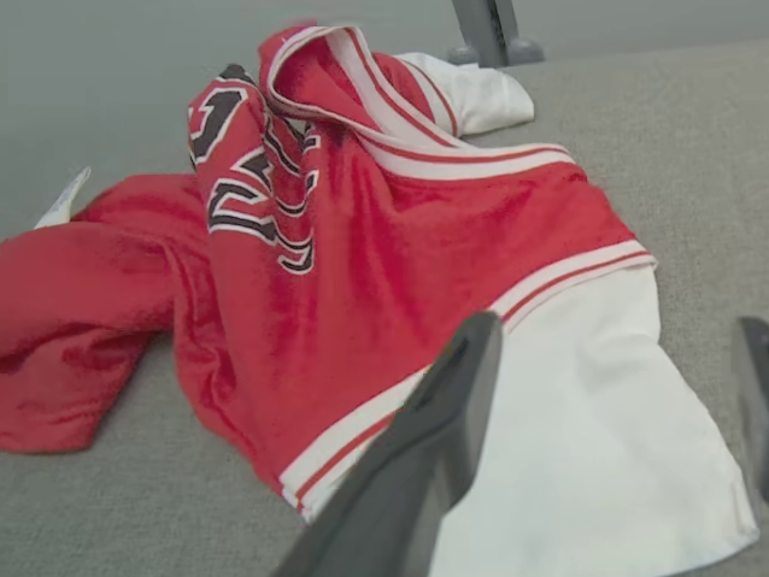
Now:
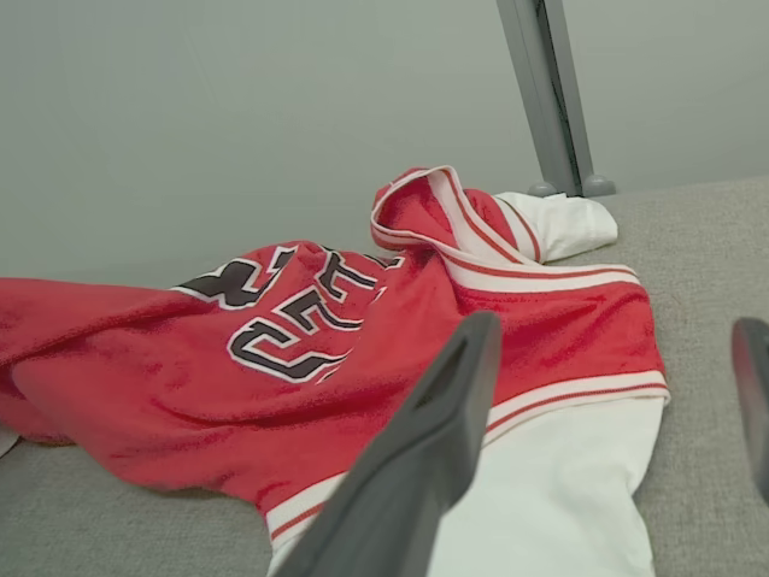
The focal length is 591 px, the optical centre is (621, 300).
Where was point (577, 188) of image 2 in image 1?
[502, 52]
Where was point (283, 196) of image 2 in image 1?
[174, 57]
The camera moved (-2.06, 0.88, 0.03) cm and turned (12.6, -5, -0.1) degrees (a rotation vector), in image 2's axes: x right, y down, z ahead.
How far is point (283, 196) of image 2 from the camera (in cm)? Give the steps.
Match in image 1: (174, 57)
Lens distortion: too large to triangulate
Depth ≈ 74.6 cm
